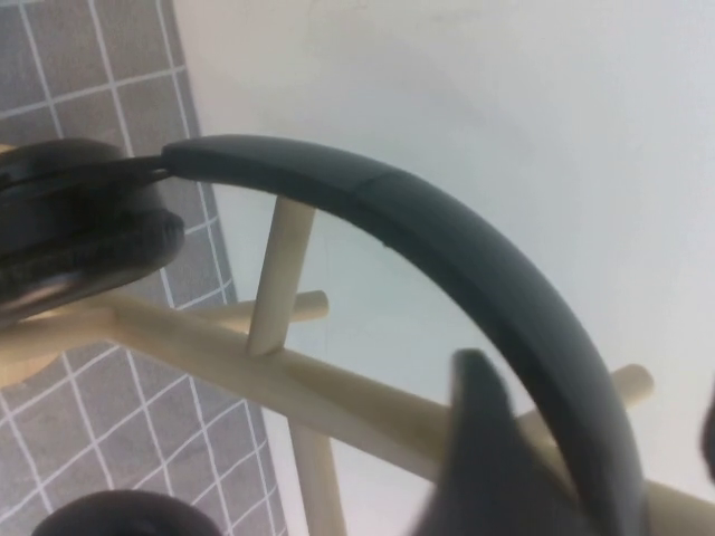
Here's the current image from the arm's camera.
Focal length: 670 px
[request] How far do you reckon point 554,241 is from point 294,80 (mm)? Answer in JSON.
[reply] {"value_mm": 176}
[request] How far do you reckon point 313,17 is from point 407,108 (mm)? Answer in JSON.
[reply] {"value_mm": 75}
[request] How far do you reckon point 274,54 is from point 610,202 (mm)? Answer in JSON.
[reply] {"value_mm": 206}
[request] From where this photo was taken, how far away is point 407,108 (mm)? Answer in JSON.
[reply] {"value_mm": 372}
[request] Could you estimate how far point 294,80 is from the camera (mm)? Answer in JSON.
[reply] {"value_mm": 398}
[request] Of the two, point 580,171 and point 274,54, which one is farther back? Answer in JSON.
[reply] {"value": "point 274,54"}
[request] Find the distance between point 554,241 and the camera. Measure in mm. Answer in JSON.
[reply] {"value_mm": 354}
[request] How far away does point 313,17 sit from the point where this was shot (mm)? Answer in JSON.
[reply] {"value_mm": 380}
